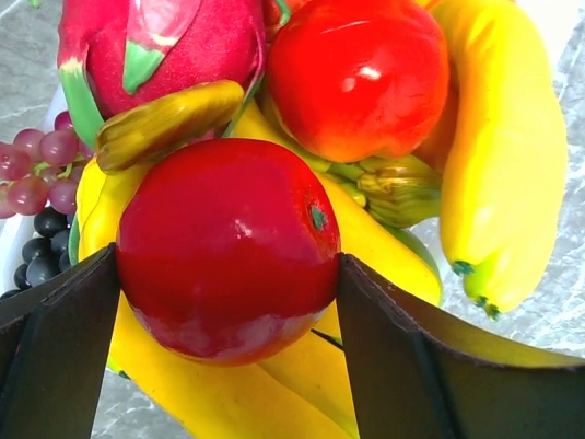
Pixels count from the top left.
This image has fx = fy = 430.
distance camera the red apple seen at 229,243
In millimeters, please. roughly 120 millimeters
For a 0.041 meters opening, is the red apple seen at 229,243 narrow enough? no
